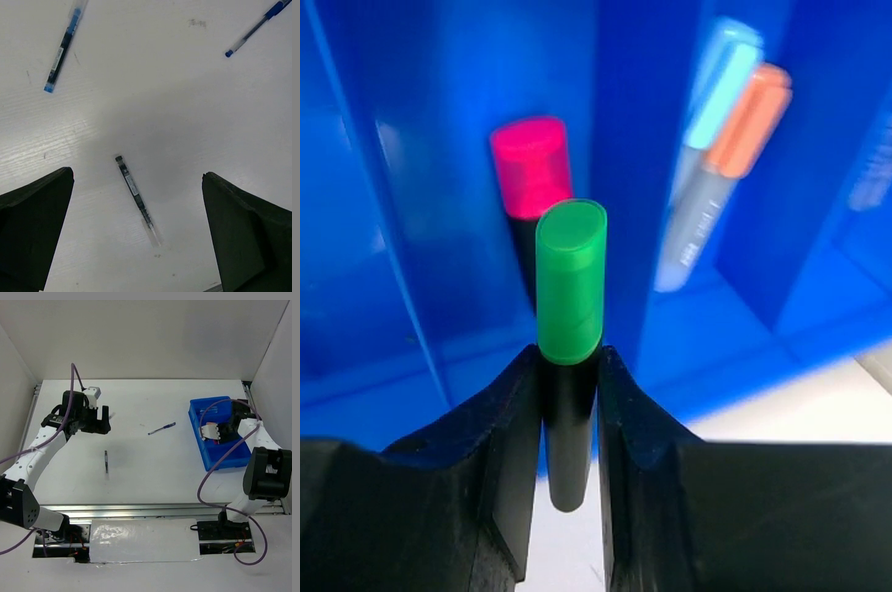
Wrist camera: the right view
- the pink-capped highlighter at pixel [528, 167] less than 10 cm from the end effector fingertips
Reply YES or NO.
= YES
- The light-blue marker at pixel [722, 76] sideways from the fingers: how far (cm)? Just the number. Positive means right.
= +5.3
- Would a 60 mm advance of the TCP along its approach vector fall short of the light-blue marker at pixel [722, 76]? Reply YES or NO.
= YES
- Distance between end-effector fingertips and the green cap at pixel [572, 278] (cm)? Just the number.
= 5.0
